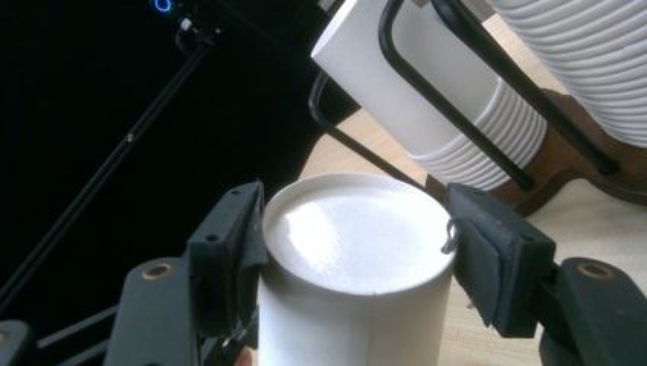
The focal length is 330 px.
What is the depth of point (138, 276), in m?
0.06
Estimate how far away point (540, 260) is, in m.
0.07
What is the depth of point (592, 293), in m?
0.06
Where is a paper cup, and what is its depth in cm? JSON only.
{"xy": [356, 278], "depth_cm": 7.4}
